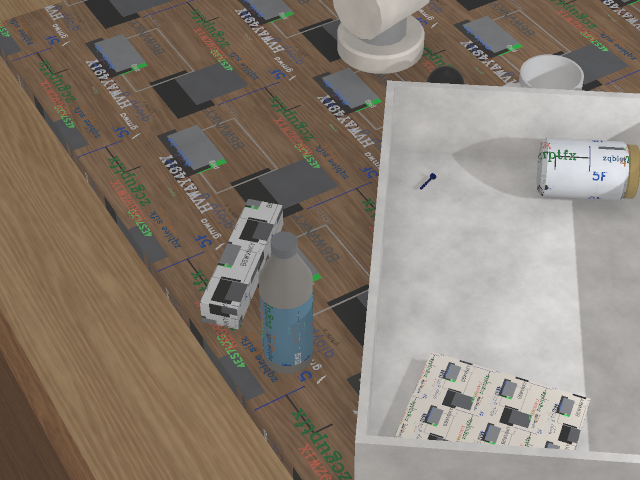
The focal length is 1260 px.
Camera-to-book at (490, 408) range? Round it.
1.5 meters.
Can you estimate how far the bottle at (286, 307) is from pixel (609, 419)? Round it.
0.4 meters.
How far is the bottle at (286, 307) from where the picture was taken? Round it.
1.4 meters.
